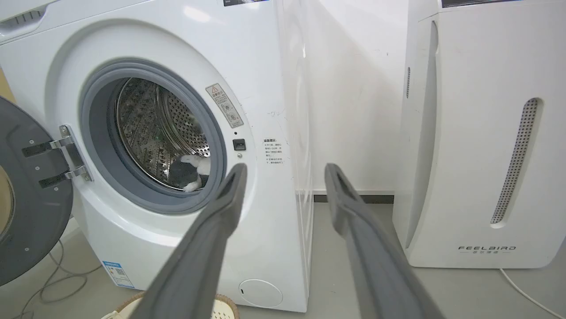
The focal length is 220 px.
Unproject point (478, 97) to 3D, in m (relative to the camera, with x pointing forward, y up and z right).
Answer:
(0.422, 0.120, 0.393)

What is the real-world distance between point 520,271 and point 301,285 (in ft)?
2.123

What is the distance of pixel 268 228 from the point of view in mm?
451

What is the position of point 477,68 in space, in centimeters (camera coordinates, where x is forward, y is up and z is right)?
(40.4, 17.2, 37.5)

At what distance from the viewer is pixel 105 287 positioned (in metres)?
0.711

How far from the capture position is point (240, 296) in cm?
56.6

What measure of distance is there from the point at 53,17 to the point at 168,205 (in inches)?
16.26

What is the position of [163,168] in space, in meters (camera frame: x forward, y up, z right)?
(0.640, -0.031, -0.348)

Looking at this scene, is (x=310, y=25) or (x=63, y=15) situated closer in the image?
(x=63, y=15)

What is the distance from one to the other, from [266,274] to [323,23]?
0.794 m

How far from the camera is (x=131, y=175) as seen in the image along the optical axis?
0.557 meters

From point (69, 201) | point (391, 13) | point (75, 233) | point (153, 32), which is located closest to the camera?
point (153, 32)

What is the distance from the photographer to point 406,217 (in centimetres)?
64.7

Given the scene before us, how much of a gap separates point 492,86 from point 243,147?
0.497 metres

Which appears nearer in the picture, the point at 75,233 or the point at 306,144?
the point at 306,144

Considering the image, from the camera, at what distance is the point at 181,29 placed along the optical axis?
327 mm

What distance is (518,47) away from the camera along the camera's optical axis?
37.4 centimetres

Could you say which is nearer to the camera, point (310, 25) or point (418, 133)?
point (418, 133)

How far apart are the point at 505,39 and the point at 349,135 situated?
1.765 ft

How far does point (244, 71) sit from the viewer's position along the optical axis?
33.4cm

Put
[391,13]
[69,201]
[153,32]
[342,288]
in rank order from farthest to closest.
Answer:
[391,13]
[342,288]
[69,201]
[153,32]

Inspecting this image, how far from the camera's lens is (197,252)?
70 mm

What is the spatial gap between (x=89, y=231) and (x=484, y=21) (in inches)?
40.16
